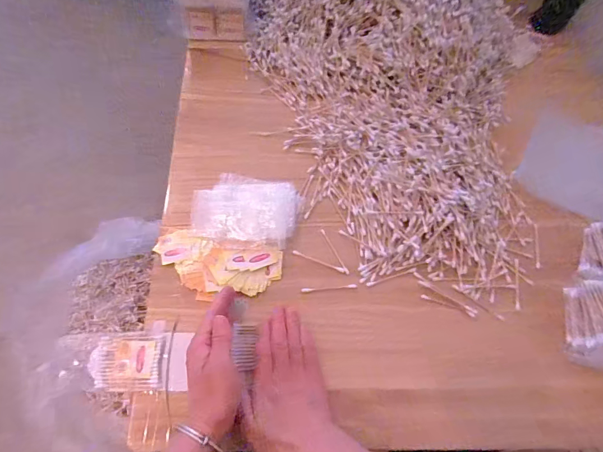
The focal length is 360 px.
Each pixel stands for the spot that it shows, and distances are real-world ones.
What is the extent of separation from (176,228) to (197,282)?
80 millimetres

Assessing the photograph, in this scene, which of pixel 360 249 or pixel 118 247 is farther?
pixel 118 247

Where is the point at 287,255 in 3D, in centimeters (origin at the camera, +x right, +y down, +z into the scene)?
(-1.9, 3.9, 47.8)

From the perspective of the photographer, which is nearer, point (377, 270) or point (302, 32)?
point (377, 270)

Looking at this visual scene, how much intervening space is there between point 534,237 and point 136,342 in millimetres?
539

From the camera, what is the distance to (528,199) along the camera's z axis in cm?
54.2

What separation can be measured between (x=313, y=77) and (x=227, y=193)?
25.9 centimetres

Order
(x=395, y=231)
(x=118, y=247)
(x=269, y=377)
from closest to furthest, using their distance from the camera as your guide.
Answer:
(x=269, y=377) < (x=395, y=231) < (x=118, y=247)

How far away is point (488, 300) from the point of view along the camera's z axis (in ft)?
1.57

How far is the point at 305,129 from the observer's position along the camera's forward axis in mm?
576

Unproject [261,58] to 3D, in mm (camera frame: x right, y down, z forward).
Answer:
(-71, -290, 627)

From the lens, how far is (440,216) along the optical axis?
49.9 cm

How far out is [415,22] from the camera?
0.56 m

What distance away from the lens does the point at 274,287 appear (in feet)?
1.50

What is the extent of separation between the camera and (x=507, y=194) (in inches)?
21.77

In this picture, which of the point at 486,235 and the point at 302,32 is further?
the point at 302,32

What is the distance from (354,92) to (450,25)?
16.2 centimetres

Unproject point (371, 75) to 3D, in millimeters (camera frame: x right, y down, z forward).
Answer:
(112, -242, 597)

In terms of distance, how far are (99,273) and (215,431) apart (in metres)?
0.68

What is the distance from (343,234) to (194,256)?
0.659ft

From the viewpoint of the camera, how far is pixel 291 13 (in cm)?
63.7

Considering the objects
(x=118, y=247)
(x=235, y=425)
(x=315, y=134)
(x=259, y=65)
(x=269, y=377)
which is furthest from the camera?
(x=118, y=247)

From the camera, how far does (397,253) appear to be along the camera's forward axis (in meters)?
0.49
